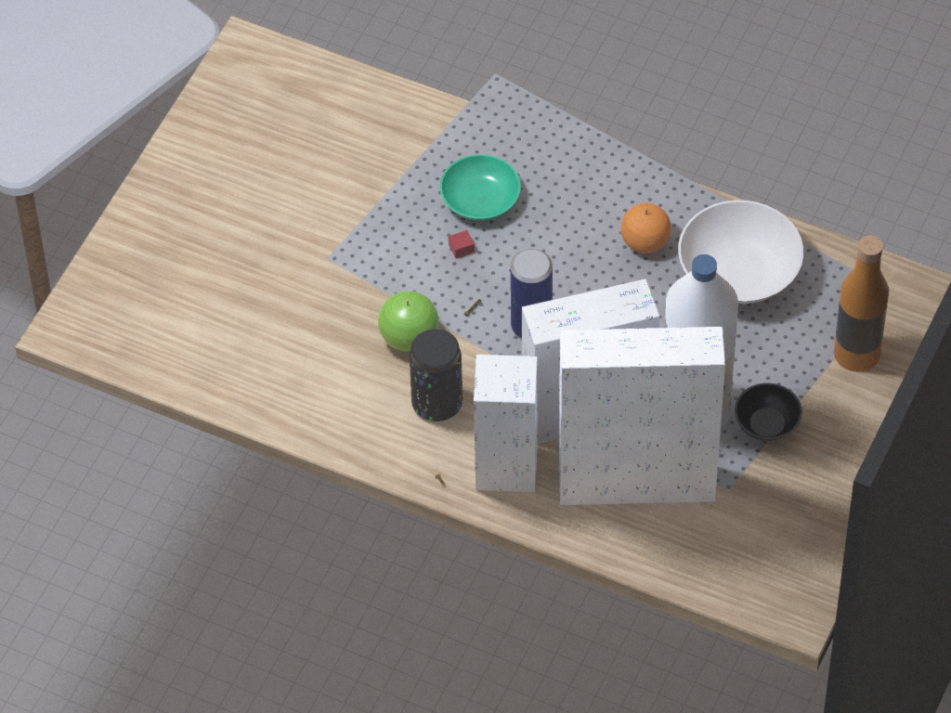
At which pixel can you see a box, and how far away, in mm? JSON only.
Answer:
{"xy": [505, 422], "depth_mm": 4581}

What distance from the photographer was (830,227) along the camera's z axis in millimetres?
6112

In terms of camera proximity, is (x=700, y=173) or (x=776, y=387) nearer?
(x=776, y=387)

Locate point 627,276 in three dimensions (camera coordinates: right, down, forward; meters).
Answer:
(0.197, -0.104, 4.893)

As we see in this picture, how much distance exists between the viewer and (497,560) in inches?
226.82

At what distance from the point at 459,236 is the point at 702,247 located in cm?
31.6

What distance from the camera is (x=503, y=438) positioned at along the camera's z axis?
461.0 cm

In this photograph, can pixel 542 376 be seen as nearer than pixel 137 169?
Yes

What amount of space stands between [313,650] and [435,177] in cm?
98.3

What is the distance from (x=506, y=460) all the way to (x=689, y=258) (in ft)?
1.365

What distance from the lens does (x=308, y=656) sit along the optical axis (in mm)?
5669

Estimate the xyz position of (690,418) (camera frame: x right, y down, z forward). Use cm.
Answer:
(25.8, 7.4, 453.9)

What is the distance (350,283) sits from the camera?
192.62 inches

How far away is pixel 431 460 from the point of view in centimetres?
473.6

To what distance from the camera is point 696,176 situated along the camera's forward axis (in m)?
6.175

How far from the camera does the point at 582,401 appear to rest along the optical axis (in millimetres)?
4505

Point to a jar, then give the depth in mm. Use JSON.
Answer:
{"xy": [436, 375], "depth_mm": 4681}

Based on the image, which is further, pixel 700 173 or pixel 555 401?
pixel 700 173

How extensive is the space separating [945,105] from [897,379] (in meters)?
1.542
